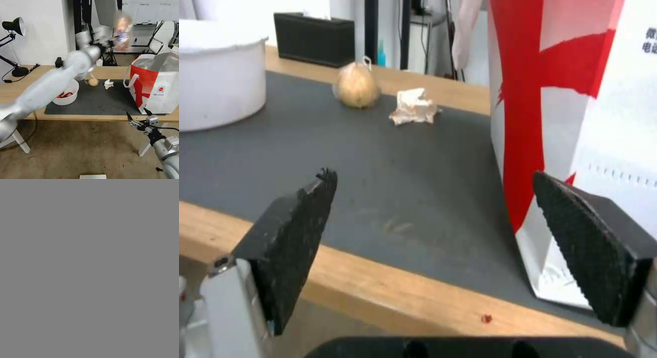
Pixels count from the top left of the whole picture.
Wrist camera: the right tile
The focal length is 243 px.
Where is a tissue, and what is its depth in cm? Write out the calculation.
Location: (414, 107)
Edge pixels: (395, 107), (436, 104)
Size in the image = sqrt((436 - 395)**2 + (107 - 104)**2) = 41 px
Physical size ~ 8.4 cm
Depth = focal length * physical size / size in the image = 243 * 8.4 / 41 = 49.8 cm
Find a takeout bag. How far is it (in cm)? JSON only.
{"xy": [577, 99], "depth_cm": 15.8}
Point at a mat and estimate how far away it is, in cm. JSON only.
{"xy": [378, 150], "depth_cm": 38.3}
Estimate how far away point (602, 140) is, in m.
0.159
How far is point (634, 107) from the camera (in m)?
0.149
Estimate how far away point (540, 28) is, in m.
0.179
